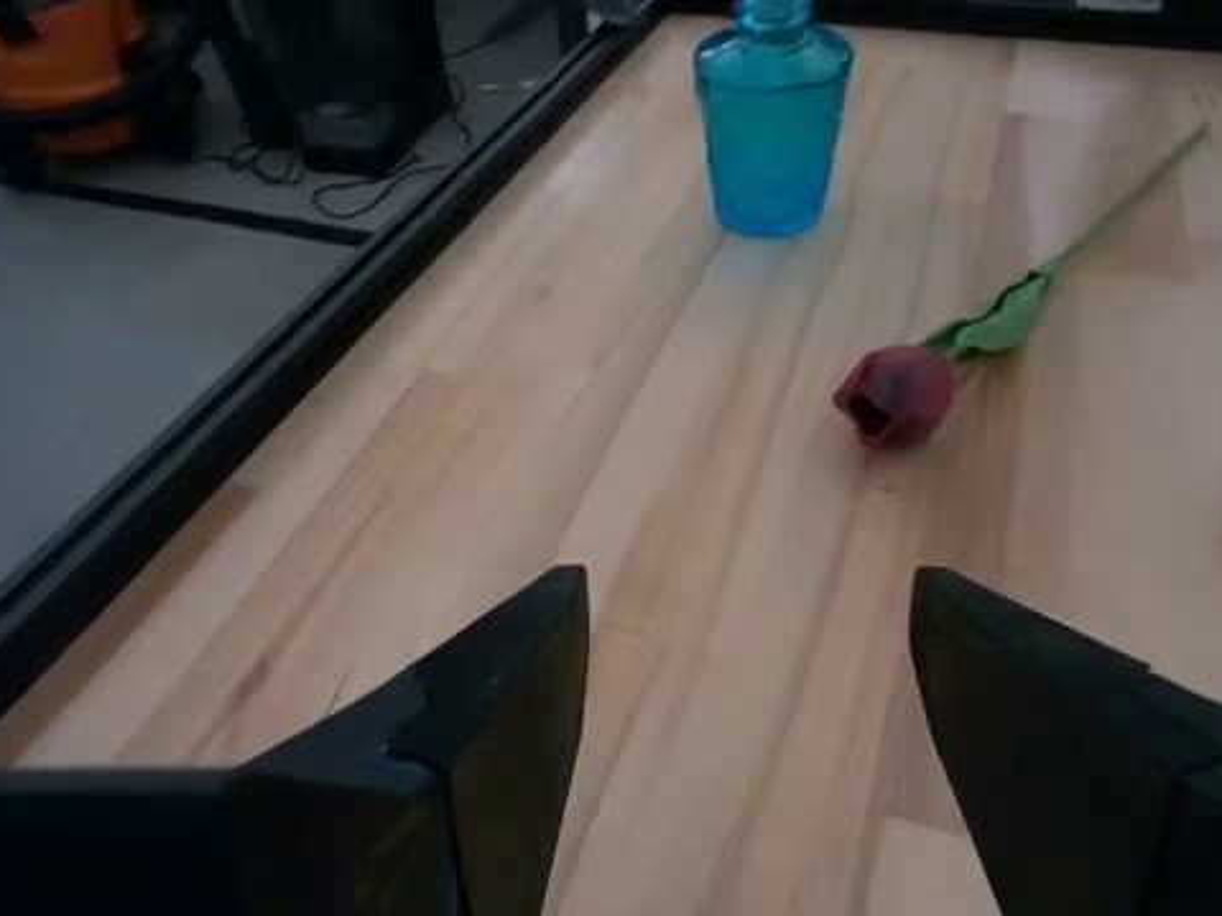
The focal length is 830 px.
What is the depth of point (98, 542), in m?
0.26
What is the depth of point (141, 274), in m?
1.90
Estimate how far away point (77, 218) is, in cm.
207.6
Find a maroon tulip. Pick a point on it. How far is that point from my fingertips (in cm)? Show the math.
Where the fingertips would meet: pixel (763, 611), depth: about 11.0 cm
Maroon tulip: pixel (894, 396), depth: about 27.9 cm
Forward = object depth - fingertip depth = 27.9 - 11.0 = 16.9 cm
Right of the fingertips: about 6.0 cm
Down from the fingertips: about -4.3 cm
Distance = sqrt(forward^2 + right^2 + down^2) = sqrt(16.9^2 + 6.0^2 + (-4.3)^2) = 18.4 cm
